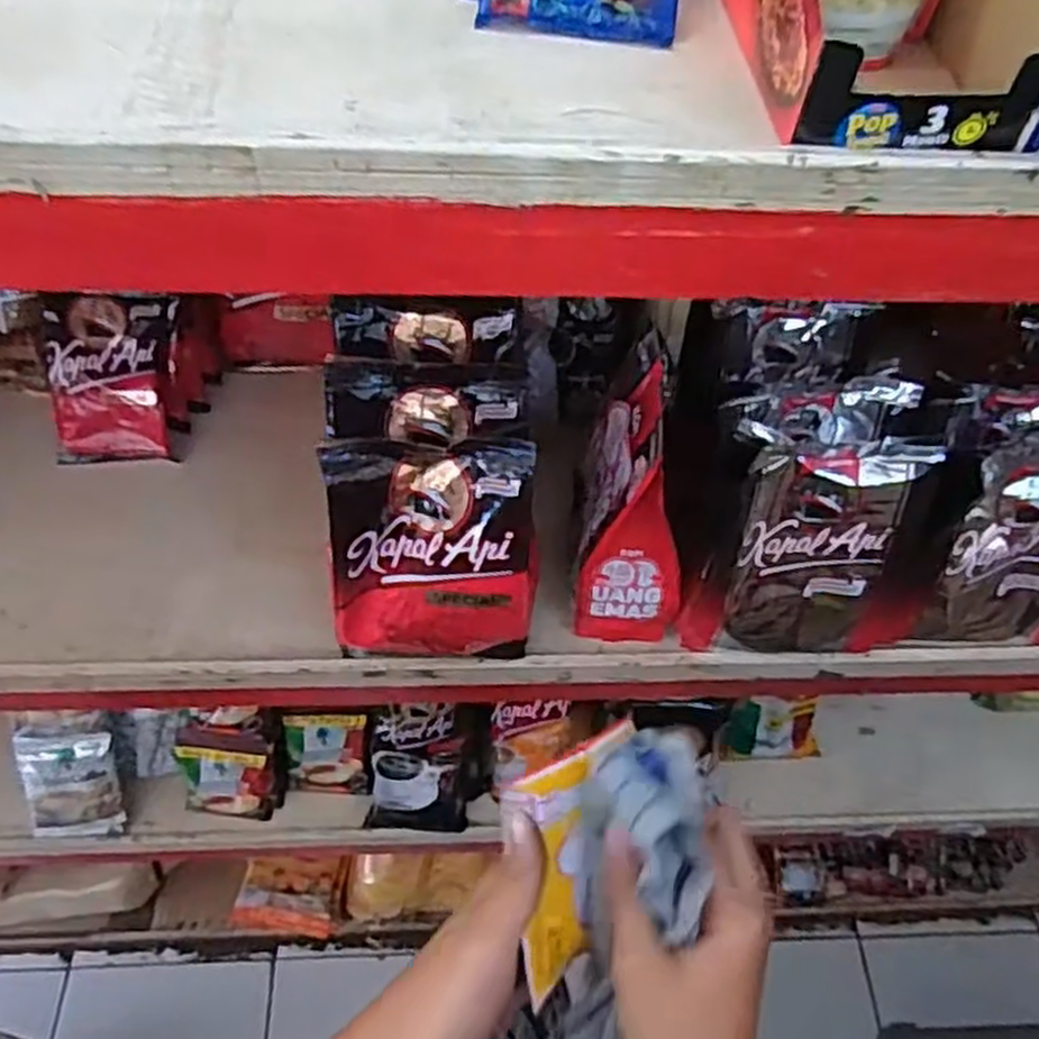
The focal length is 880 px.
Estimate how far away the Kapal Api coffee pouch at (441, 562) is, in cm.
57.7
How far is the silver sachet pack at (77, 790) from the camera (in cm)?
88.7
